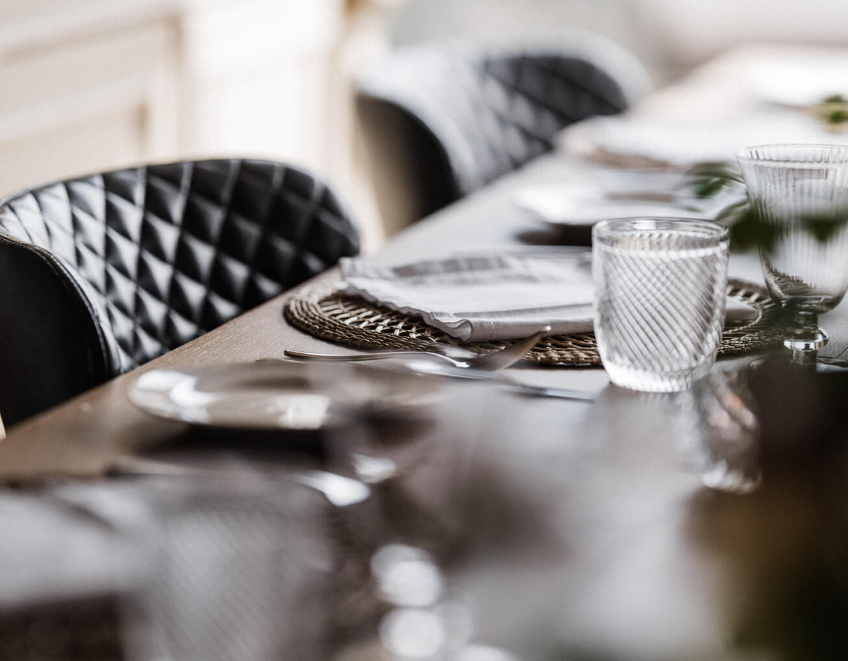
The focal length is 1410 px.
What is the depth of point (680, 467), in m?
0.786
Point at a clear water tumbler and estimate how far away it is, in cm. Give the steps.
Pixel: (658, 299)
Endpoints: (654, 391), (663, 218)
Span in the image = √((663 - 654)² + (391 - 218)²) = 173 px
Real span ≈ 10.8 cm
Distance = focal length × real span / span in the image = 1410 × 10.8 / 173 = 88.0 cm
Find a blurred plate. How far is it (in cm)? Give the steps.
Pixel: (280, 394)
Endpoints: (127, 394), (437, 391)
Span in the image = √((437 - 127)² + (394 - 391)²) = 310 px
Real span ≈ 18.1 cm
Distance = focal length × real span / span in the image = 1410 × 18.1 / 310 = 82.3 cm
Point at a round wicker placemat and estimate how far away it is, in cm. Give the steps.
Pixel: (548, 351)
Endpoints: (287, 317), (779, 331)
Span in the image = √((779 - 287)² + (331 - 317)²) = 492 px
Real span ≈ 34.9 cm
Distance = focal length × real span / span in the image = 1410 × 34.9 / 492 = 100.0 cm
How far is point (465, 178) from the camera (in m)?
1.919
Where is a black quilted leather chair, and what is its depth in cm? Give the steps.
Pixel: (479, 113)
Endpoints: (370, 154), (634, 60)
Span in the image = √((634 - 370)² + (154 - 60)²) = 280 px
Real span ≈ 44.7 cm
Distance = focal length × real span / span in the image = 1410 × 44.7 / 280 = 225.1 cm
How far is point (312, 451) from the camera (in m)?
0.782
